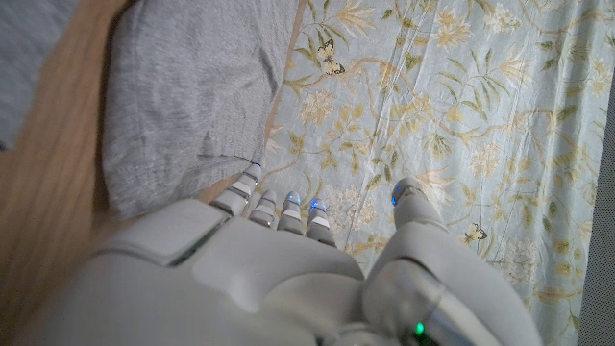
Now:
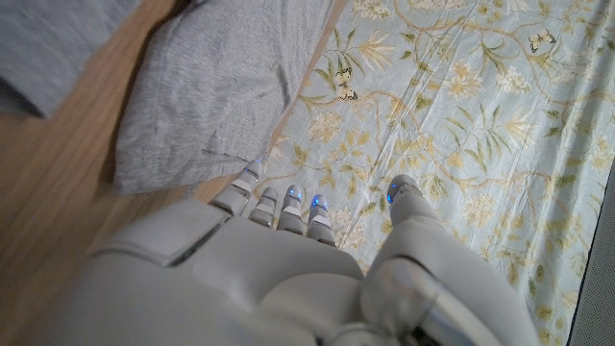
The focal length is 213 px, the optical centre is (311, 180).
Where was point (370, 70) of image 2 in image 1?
[353, 38]
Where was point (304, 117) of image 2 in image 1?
[293, 102]
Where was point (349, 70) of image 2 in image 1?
[331, 43]
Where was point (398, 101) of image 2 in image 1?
[387, 65]
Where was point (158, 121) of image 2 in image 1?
[143, 130]
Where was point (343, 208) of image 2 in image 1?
[349, 186]
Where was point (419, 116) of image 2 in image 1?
[411, 77]
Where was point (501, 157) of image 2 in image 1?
[499, 101]
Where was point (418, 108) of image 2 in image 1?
[408, 68]
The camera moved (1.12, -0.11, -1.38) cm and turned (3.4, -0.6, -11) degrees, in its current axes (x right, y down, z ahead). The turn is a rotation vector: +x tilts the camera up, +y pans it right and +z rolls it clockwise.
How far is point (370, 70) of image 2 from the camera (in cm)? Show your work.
Match in image 1: (353, 38)
Lens distortion: small, but non-square pixels can throw off triangulation
Depth by eye ~ 55.9 cm
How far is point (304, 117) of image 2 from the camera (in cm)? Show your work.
Match in image 1: (293, 102)
Lens distortion: small
Corrected for the turn = (293, 102) rotated by (-3.4, 0.6, 11) degrees = (309, 114)
Parallax in x = 309 - 304 = 5 px, too small to triangulate
Depth by eye ~ 53.4 cm
